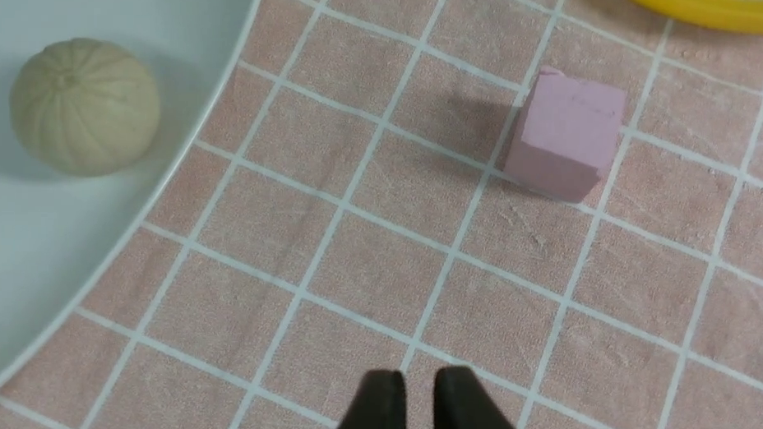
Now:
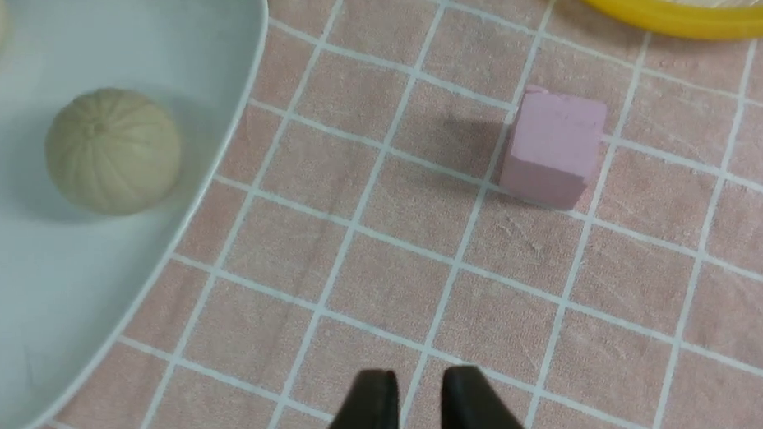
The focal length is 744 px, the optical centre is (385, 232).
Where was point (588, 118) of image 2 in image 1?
[606, 105]
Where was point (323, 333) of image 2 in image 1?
[303, 318]
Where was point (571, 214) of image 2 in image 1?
[578, 207]
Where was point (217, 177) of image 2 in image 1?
[198, 143]
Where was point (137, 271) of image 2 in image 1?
[102, 238]
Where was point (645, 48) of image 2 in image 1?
[666, 35]
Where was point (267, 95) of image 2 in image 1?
[259, 58]
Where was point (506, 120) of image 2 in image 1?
[516, 102]
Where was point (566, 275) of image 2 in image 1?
[569, 273]
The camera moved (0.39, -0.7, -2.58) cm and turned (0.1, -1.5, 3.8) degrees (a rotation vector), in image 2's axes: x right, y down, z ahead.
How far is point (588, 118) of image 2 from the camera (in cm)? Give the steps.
Match in image 1: (606, 105)
Lens distortion: small
Corrected for the turn = (606, 105) rotated by (-0.1, 1.5, -3.8) degrees = (618, 90)
Parallax in x = 618 − 588 = 30 px
Pixels from centre = 618 − 385 = 233 px
Depth = (focal length × move right − pixels from centre × move ahead) / parallax = (744 × 0.39 − 233 × (-2.58)) / 30 = (290.16 − (-601.14)) / 30 = 891.3 / 30 = 29.7 cm
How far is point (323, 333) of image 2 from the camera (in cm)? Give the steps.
Match in image 1: (303, 318)
Lens distortion: small
Corrected for the turn = (303, 318) rotated by (-0.1, 1.5, -3.8) degrees = (329, 324)
Parallax in y = 324 − 333 = -9 px, too small to triangulate
Depth ≈ 31.3 cm
